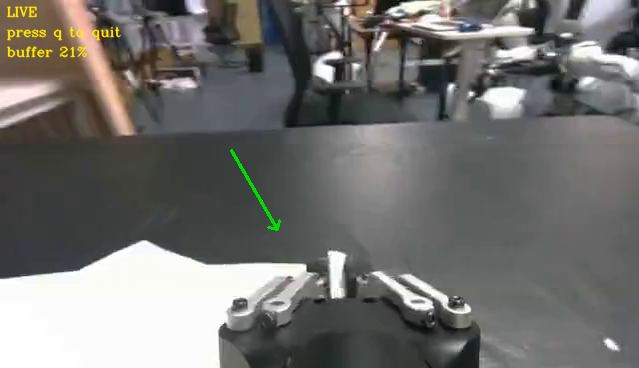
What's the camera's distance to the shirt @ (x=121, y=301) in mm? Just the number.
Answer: 212
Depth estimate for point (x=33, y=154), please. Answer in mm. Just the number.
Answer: 451
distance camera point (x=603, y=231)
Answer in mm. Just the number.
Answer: 249
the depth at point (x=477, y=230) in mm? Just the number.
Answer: 258
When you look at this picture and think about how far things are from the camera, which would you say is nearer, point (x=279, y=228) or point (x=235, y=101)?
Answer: point (x=279, y=228)
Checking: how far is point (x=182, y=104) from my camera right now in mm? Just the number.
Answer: 3668
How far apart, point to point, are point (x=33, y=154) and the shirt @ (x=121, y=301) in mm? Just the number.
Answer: 382
